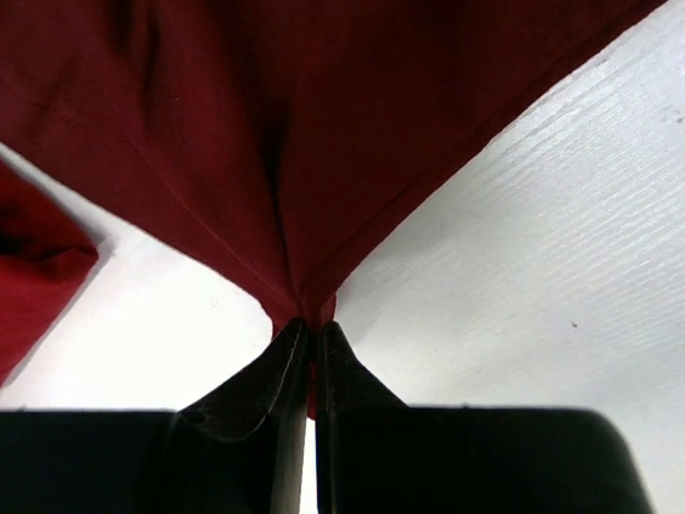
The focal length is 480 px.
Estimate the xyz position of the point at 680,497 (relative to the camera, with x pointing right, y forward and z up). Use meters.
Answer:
(0.150, 0.207, -0.107)

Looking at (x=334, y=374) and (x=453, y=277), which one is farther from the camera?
(x=453, y=277)

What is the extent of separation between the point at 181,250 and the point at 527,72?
0.120 m

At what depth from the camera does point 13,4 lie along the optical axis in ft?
0.416

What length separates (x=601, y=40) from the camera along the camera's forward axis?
4.44 inches

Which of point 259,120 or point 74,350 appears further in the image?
point 74,350

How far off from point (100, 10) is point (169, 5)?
0.066 feet

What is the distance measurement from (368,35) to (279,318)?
0.099 m

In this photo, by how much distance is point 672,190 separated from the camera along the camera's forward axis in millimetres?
133

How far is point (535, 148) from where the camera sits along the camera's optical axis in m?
0.132

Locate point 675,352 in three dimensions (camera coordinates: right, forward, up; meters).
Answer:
(0.116, 0.164, -0.033)

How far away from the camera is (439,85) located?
0.399ft

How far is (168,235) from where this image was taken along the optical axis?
0.163 m

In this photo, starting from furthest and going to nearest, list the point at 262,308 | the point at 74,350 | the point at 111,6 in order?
the point at 74,350
the point at 262,308
the point at 111,6

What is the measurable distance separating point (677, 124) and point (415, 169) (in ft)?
0.220

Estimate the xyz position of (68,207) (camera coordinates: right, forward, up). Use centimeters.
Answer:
(-9.6, 16.3, 1.7)

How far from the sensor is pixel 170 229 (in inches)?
6.33

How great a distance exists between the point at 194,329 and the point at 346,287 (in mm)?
68

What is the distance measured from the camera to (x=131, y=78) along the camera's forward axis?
0.430 ft

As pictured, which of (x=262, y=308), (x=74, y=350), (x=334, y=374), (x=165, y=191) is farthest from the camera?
(x=74, y=350)

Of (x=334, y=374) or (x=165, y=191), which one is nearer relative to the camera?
(x=334, y=374)

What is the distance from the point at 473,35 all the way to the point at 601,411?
0.493ft

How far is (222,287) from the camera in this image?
17.5 centimetres
